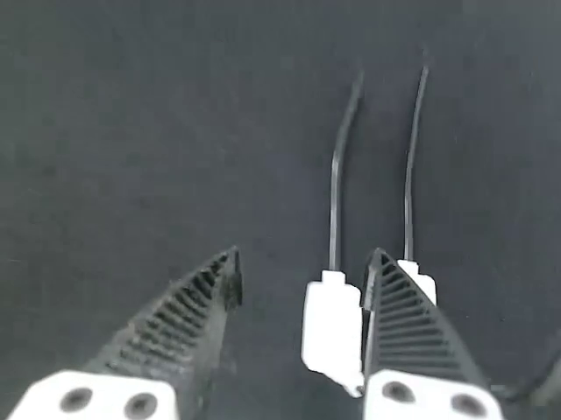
How far into the scene is the spot at [510, 251], counting from the camera?
About 26.1 cm.
How far into the scene is the spot at [420, 269], counting from the camera?
About 25.6 cm.
How far into the scene is the spot at [180, 29], counting from the camera?
About 25.8 cm.
How far into the scene is the spot at [294, 246], counting from the camera?
About 24.9 cm.
How far into the scene is the spot at [43, 174], counting from the camera?
About 24.1 cm.
How far into the scene is the spot at [265, 53], counting from the camera?
About 26.1 cm.
What's the camera's distance to the spot at [491, 332]?
About 25.5 cm.
Could you work out the distance between the spot at [420, 269] and the spot at [180, 29]?
About 21.9 cm.
